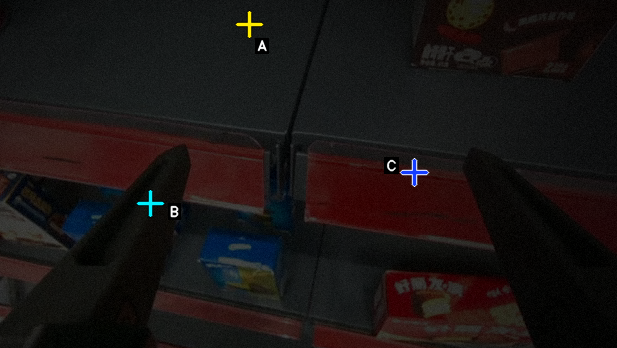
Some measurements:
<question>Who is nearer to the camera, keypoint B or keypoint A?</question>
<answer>That would be keypoint B.</answer>
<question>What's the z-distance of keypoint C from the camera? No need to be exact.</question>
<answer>The depth is 18 cm.</answer>
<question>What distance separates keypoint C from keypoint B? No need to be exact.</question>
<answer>About 13 cm.</answer>
